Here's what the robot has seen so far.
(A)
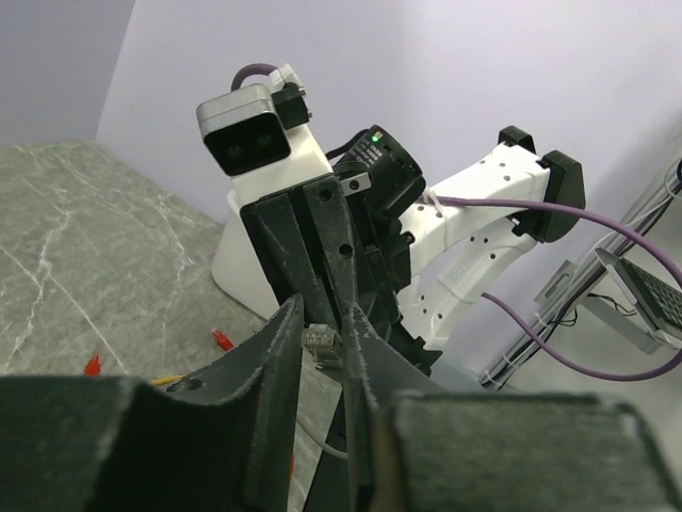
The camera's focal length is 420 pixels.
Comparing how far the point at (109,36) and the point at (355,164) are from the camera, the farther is the point at (109,36).
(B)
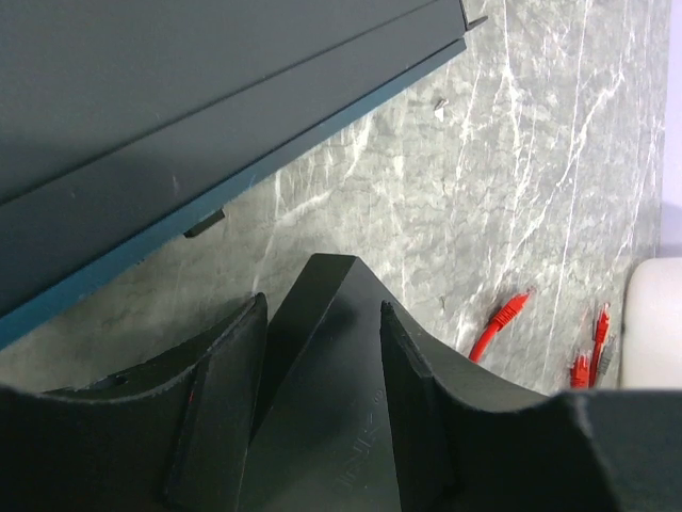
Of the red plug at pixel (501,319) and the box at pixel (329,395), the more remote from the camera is the red plug.
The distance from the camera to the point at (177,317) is 13.3 cm.
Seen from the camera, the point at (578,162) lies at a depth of 37.3 cm.
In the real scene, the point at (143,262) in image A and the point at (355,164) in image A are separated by 46.1 cm, point to point.
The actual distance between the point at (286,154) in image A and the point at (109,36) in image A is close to 77.2 cm.
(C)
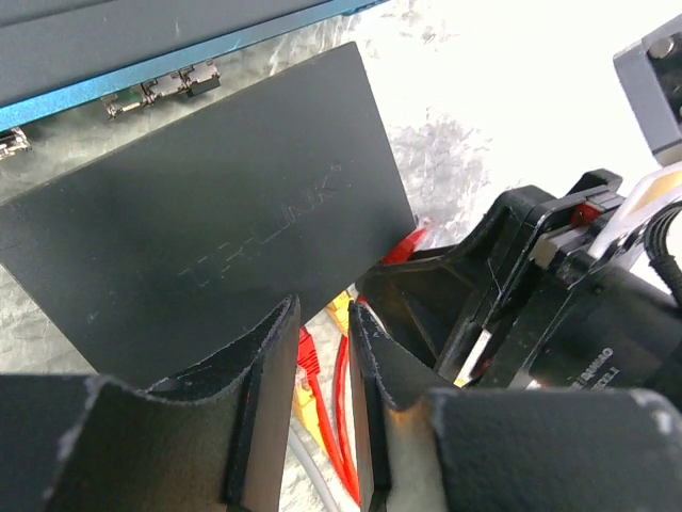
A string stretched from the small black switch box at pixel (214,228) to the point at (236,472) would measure 10.4 cm.
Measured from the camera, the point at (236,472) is 6.8 cm away.
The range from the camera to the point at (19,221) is 11.8 cm.
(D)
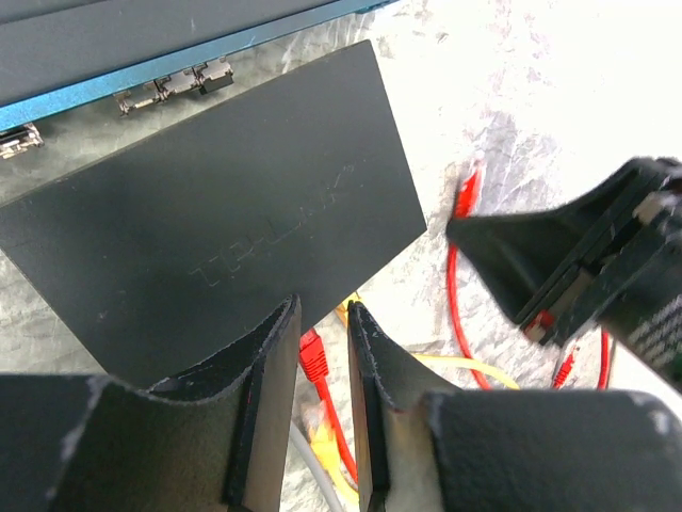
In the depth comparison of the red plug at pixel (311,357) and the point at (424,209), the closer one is the red plug at pixel (311,357).
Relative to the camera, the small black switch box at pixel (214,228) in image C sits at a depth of 15.6 cm.
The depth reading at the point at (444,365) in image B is 8.9 cm.
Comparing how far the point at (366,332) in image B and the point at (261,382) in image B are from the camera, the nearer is the point at (261,382) in image B.
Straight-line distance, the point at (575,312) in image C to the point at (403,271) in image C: 7.7 cm.
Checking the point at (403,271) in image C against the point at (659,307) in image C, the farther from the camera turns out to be the point at (403,271) in image C.
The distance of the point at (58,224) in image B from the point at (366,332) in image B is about 10.8 cm.
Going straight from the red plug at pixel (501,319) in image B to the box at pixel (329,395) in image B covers 16.4 cm.
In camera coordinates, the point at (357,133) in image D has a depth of 18.6 cm.
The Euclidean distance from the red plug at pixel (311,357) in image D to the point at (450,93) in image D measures 18.1 cm.
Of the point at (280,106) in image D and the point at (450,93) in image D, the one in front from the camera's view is the point at (280,106) in image D.
